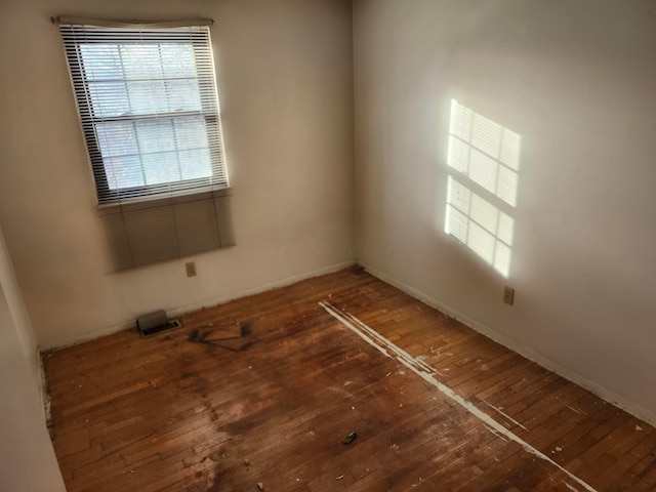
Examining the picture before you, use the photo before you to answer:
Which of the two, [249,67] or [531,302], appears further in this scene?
[249,67]

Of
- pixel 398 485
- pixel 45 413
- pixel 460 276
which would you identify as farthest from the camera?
pixel 460 276

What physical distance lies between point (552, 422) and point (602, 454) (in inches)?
9.3

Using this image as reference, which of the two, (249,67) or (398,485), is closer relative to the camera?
(398,485)

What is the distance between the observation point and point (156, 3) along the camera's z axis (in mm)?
2771

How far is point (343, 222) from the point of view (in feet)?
13.1

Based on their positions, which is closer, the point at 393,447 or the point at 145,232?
the point at 393,447

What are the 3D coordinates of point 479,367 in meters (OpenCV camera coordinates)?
(0.90, 0.72, 2.58)

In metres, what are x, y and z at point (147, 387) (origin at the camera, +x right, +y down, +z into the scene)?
(-1.06, 0.83, 2.55)

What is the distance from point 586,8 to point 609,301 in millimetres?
1392

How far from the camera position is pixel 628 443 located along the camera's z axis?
2.00m

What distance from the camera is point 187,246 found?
3262 mm

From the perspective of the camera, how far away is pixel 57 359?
9.43 ft

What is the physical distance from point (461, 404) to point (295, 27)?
283 cm

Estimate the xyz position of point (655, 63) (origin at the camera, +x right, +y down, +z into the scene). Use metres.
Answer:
(1.35, -0.76, 1.80)

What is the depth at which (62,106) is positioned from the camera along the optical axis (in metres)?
2.66

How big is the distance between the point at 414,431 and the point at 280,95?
2.51 meters

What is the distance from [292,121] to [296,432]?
2306mm

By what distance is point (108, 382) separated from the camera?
103 inches

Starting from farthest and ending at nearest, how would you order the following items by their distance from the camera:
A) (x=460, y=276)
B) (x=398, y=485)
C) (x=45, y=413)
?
(x=460, y=276)
(x=45, y=413)
(x=398, y=485)

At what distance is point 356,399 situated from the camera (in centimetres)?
237

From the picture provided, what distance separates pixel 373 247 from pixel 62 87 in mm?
2580

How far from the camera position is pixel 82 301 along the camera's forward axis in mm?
3010
